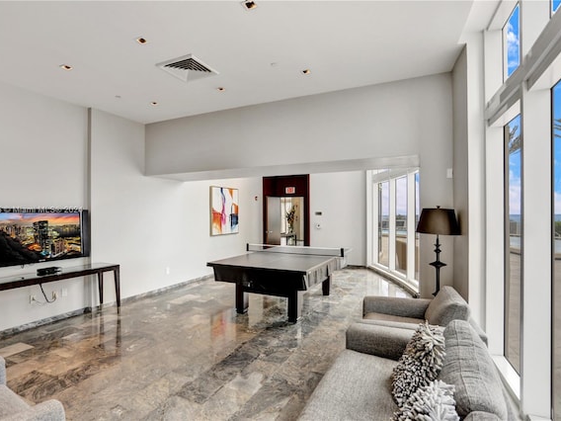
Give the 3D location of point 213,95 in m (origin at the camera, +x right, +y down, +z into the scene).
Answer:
(-0.97, -1.67, 4.55)

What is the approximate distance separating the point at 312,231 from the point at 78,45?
24.7 ft

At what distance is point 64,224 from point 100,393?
2907 mm

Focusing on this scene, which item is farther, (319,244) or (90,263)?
(319,244)

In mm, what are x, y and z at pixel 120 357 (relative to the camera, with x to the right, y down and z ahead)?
(-1732, 1580, 3347)

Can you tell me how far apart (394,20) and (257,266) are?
3.16 meters

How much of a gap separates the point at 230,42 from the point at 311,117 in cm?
179

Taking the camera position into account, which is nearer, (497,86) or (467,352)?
(467,352)

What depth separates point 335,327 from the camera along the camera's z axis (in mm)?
4243

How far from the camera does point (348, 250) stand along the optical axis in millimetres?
5250

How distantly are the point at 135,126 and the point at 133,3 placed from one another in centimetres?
373

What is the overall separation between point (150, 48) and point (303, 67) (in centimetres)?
169

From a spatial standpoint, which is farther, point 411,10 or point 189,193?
point 189,193

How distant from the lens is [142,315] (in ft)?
15.5

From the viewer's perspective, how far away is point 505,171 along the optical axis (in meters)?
3.12

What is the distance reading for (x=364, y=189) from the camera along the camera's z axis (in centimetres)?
899

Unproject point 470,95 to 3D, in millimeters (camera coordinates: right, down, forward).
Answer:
(1933, -1173, 3259)

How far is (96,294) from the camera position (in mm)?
5060

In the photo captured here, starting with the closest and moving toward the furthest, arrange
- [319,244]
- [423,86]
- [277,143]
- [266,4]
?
[266,4]
[423,86]
[277,143]
[319,244]

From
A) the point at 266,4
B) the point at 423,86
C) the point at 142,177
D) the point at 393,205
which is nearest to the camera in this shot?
the point at 266,4

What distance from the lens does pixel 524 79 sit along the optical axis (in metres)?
2.24

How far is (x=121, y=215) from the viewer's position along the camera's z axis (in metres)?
5.49

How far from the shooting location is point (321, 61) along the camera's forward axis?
3583mm
